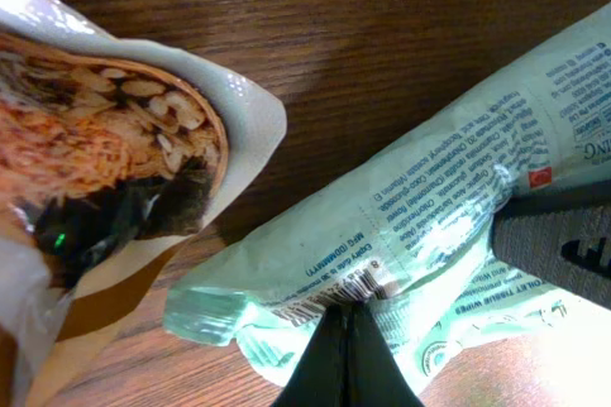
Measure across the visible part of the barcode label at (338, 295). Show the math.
Physical span ≈ 2.4 cm
Endpoints: (283, 319), (386, 276)
Span in the image = sqrt((386 - 283)^2 + (319 - 276)^2) = 112 px
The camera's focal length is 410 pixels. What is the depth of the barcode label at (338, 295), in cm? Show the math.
Distance from the camera = focal length * physical span / span in the image = 410 * 2.4 / 112 = 8.8 cm
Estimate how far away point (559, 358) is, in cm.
24.0
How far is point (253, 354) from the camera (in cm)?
9.5
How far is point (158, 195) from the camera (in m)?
0.061
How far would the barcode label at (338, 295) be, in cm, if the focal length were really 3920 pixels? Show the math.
Distance from the camera = focal length * physical span / span in the image = 3920 * 2.4 / 112 = 84.0 cm
